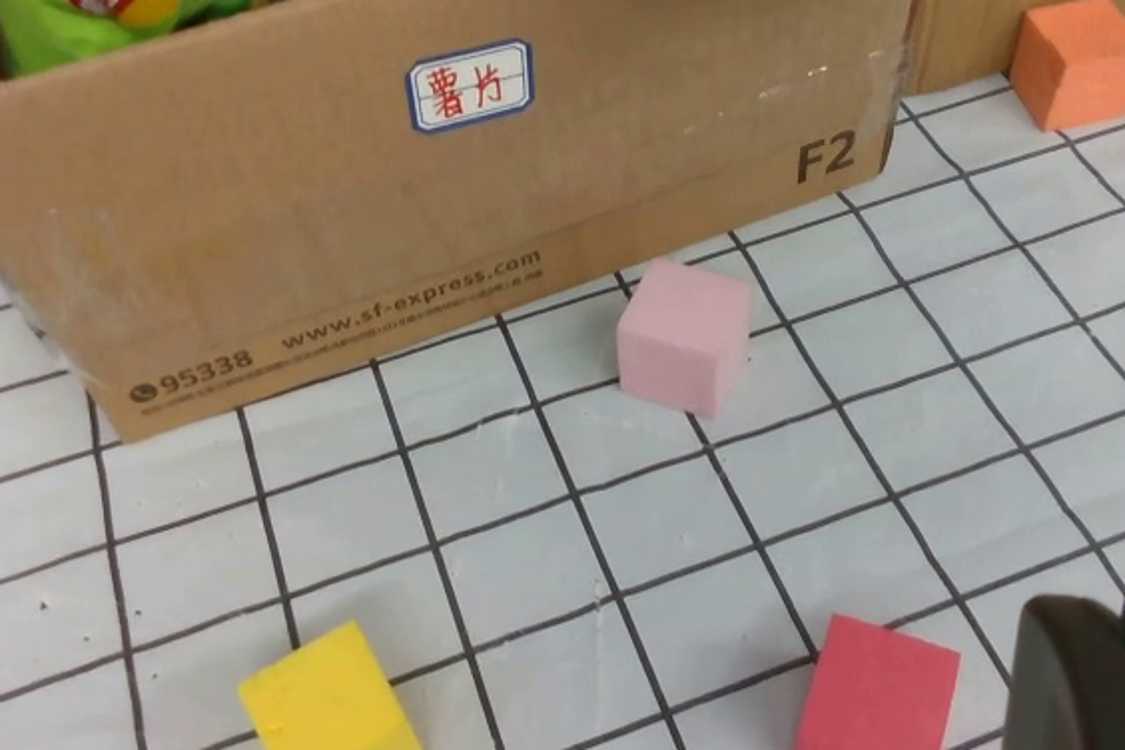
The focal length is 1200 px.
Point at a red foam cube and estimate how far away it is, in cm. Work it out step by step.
Position in the image: (874, 715)
Edges: (806, 698), (944, 740)
Size in pixels = sqrt((944 - 806)^2 + (740 - 698)^2) = 144 px
Actual size: about 3.6 cm
Distance from the camera = focal length * actual size / size in pixels = 1200 * 3.6 / 144 = 30.0 cm
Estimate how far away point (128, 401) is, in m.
0.40
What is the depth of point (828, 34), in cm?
40.7
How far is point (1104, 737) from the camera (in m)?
0.09
